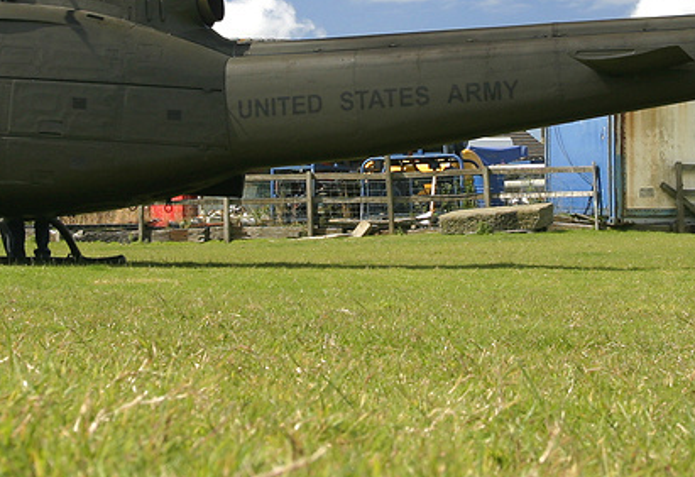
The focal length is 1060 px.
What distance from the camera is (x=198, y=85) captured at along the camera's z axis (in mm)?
10810

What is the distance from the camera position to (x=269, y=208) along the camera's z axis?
23426 millimetres

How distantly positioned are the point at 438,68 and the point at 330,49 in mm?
1186

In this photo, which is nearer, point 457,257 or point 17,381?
point 17,381

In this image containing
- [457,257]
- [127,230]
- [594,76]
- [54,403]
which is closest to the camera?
[54,403]

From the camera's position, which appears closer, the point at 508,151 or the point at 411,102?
the point at 411,102

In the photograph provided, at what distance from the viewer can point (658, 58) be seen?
966 centimetres

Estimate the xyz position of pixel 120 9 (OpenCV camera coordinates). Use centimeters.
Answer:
(-237, -241, 1101)

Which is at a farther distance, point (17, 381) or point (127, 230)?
point (127, 230)

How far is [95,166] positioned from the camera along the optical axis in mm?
10935

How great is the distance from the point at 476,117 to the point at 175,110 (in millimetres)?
3078

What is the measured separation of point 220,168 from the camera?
11.1 metres

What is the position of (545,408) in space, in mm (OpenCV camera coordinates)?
(510, 430, 2777)

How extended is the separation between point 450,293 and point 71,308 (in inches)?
107

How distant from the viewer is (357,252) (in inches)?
561

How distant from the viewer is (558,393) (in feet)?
10.1

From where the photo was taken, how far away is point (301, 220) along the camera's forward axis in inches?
876

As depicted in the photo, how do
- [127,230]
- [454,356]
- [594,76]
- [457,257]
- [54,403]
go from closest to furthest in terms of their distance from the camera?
[54,403] → [454,356] → [594,76] → [457,257] → [127,230]

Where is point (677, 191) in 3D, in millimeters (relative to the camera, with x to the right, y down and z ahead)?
(6491, -921, 20637)

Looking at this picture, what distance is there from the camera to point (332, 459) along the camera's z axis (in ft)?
6.36

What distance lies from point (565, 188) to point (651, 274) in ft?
48.6

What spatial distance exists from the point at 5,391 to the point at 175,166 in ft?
28.9

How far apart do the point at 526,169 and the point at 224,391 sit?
17.8 m
